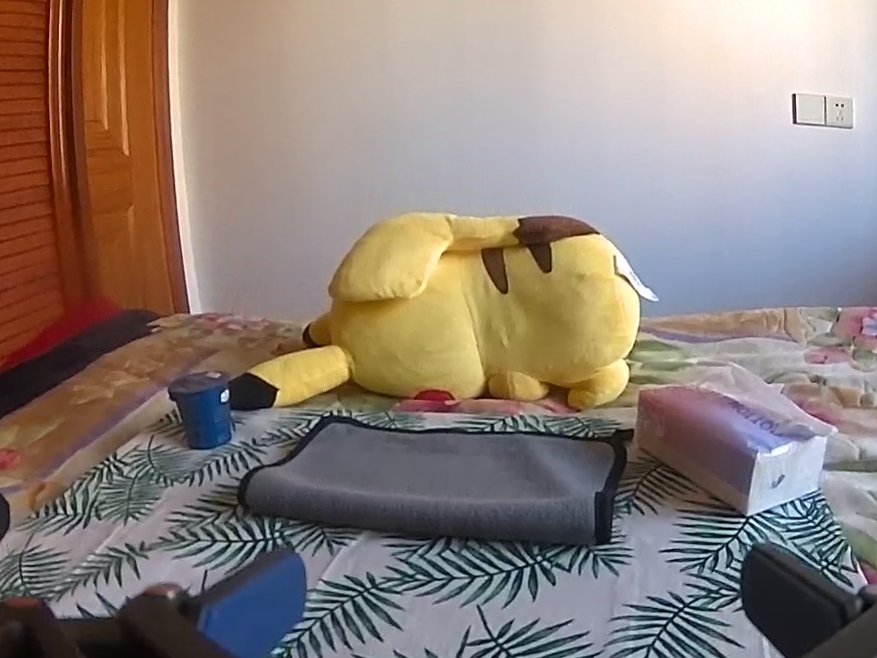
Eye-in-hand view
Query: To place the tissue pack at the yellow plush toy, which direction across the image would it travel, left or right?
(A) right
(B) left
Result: B
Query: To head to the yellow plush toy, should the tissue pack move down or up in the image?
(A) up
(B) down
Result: A
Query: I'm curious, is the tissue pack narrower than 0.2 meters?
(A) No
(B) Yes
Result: B
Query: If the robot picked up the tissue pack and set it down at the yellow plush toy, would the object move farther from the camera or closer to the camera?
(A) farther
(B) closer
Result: A
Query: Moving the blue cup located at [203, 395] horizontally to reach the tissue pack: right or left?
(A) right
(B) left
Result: A
